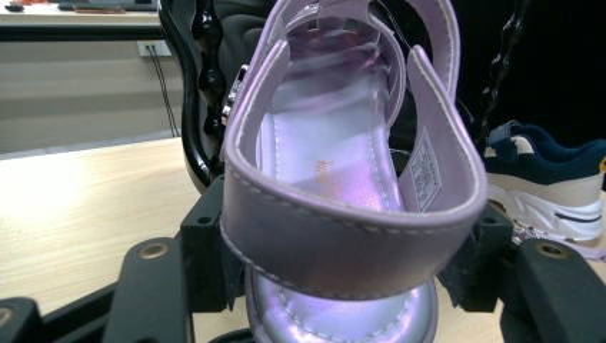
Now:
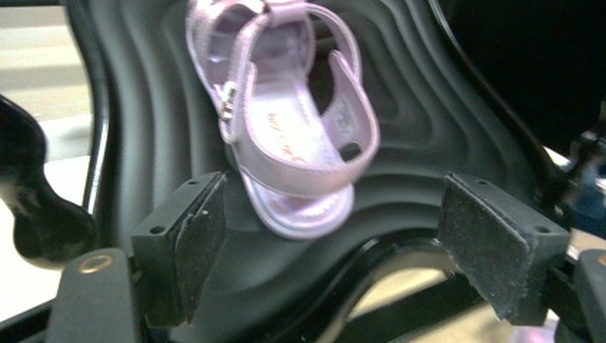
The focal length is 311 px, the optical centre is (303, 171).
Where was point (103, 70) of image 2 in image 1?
[186, 52]
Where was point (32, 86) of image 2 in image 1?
[52, 114]
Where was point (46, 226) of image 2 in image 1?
[213, 74]
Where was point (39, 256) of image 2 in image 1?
[207, 89]
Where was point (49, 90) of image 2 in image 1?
[66, 118]
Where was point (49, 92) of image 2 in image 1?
[66, 119]
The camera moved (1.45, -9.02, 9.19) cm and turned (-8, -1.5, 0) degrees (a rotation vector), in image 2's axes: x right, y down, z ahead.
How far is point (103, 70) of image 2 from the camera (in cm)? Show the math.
In image 1: (186, 52)
Lens distortion: small
Without the rotation = (186, 52) rotated by (8, 1.5, 0) degrees = (188, 1)
Disparity in x = 188 - 103 = 85 px
Pixels from centre = 188 - 303 = -115 px
Depth = (focal length * move right - pixels from centre * move ahead) / disparity = (311 * 1.45 - (-115) * 9.19) / 85 = (450.95 - (-1056.85)) / 85 = 1507.8 / 85 = 17.7 cm
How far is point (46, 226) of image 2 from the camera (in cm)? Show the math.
In image 1: (213, 74)
Lens distortion: small
Without the rotation = (213, 74) rotated by (8, 1.5, 0) degrees = (217, 25)
Disparity in y = 25 - 226 = -201 px
Pixels from centre = 25 - 171 = -146 px
Depth = (focal length * move down - pixels from centre * move ahead) / disparity = (311 * (-9.02) - (-146) * 9.19) / (-201) = (-2805.22 - (-1341.74)) / (-201) = -1463.48 / (-201) = 7.3 cm
